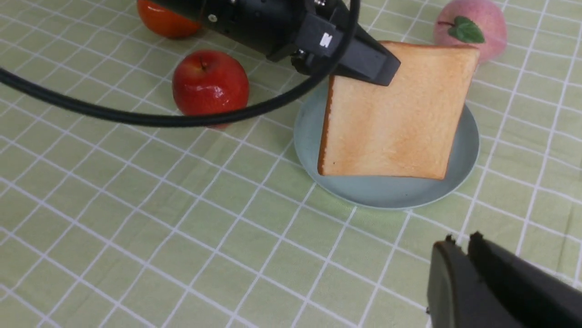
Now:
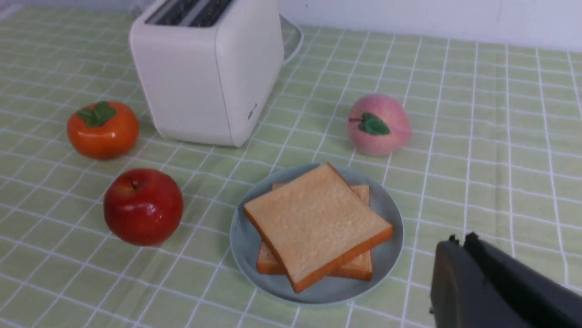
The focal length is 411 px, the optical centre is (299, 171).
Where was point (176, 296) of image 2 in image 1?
[236, 179]
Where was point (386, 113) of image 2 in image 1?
[483, 19]
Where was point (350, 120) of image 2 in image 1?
[438, 23]
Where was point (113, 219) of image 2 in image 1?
[181, 96]
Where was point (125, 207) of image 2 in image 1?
[194, 87]
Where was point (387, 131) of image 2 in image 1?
[481, 39]
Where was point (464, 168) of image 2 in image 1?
[559, 91]
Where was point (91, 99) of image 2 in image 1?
out of view
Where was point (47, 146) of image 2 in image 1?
[117, 18]
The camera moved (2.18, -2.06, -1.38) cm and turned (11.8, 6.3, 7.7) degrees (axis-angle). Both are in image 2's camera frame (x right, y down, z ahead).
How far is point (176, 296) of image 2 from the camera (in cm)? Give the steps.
Match in image 1: (236, 179)
Lens distortion: small
With the camera's turn undone = (236, 179) rotated by (-11.8, -6.3, -7.7) degrees = (194, 278)
Parallax in x = 194 - 176 = 18 px
Pixels from centre = 194 - 299 = -105 px
Depth = (focal length * move right - pixels from centre * move ahead) / parallax = (411 * 2.18 - (-105) * (-1.38)) / 18 = (895.98 - 144.9) / 18 = 751.08 / 18 = 41.7 cm
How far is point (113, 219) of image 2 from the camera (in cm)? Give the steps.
Match in image 1: (181, 96)
Lens distortion: small
With the camera's turn undone = (181, 96) rotated by (-11.8, -6.3, -7.7) degrees = (128, 200)
Parallax in y = 200 - 219 = -19 px
Pixels from centre = 200 - 171 = 29 px
Depth = (focal length * move down - pixels from centre * move ahead) / parallax = (411 * (-2.06) - 29 * (-1.38)) / (-19) = (-846.66 - (-40.02)) / (-19) = -806.64 / (-19) = 42.5 cm
